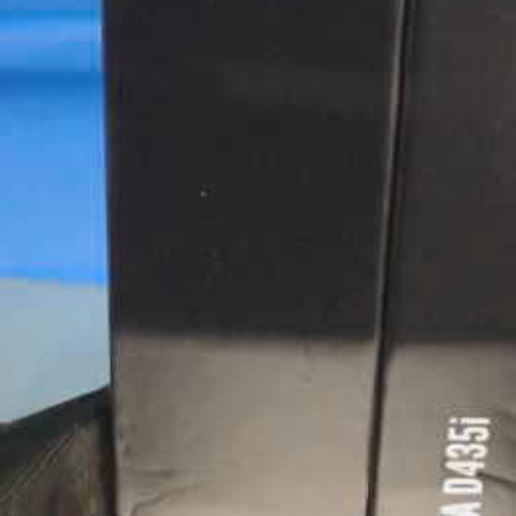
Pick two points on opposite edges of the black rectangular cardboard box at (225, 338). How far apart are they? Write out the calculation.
Real size: about 2.9 cm
Opposite edges: (113, 338), (377, 338)
Size in pixels = 377 - 113 = 264 px
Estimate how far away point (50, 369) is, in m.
0.456
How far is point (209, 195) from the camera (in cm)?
13.4
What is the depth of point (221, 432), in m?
0.144
